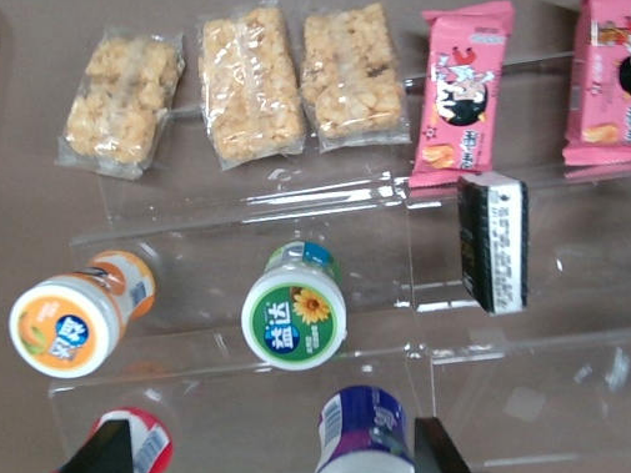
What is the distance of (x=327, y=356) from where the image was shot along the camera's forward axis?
0.251 meters

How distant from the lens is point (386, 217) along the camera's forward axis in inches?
15.53

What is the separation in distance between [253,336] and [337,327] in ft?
0.148

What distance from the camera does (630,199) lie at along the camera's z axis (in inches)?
15.23

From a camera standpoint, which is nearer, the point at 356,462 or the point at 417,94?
the point at 356,462

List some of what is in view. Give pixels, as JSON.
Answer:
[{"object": "stepped stand", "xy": [340, 257]}, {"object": "clear acrylic stepped rack", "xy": [278, 388]}]

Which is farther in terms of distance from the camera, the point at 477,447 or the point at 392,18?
the point at 392,18

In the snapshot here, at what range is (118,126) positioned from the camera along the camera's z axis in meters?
0.346

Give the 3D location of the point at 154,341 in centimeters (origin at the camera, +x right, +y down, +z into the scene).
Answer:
(-14.5, 9.5, 42.7)

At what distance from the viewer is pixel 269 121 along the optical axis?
13.63 inches

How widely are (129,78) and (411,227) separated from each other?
24.5cm

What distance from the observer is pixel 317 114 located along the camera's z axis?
13.55 inches

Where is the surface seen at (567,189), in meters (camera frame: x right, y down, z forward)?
(0.201, -0.038, 0.387)

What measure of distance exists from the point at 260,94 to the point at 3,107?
0.227 metres

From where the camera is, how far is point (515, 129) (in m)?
0.385

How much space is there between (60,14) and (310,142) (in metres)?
0.223

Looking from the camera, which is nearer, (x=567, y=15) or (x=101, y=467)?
(x=101, y=467)

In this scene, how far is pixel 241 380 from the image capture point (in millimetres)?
287
